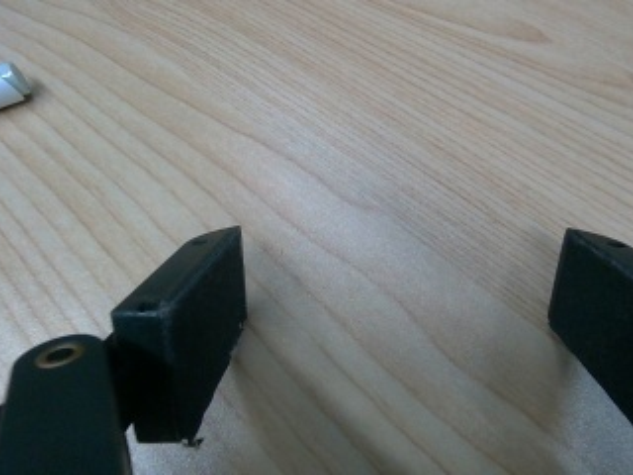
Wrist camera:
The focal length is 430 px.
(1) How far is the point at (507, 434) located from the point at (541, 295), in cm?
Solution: 3.4 cm
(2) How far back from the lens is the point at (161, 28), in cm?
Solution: 15.9 cm
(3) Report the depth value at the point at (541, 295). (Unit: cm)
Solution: 10.0 cm
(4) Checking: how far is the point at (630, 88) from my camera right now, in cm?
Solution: 12.9 cm
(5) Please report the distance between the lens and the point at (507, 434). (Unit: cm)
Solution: 8.6 cm
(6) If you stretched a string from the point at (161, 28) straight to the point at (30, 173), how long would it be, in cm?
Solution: 6.8 cm
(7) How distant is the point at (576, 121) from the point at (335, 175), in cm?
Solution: 7.6 cm
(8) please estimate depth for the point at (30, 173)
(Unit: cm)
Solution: 13.1 cm
